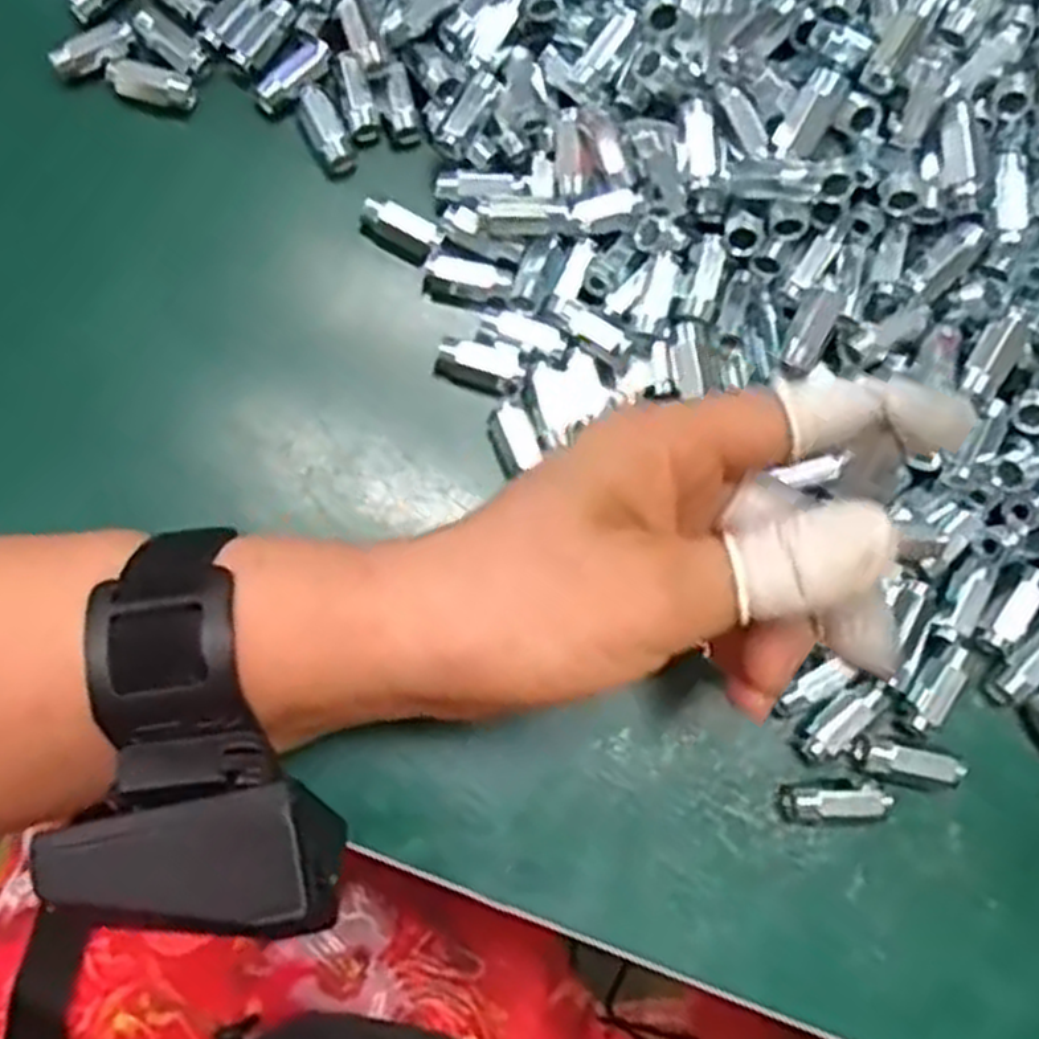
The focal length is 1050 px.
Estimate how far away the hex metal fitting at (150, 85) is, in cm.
33.7
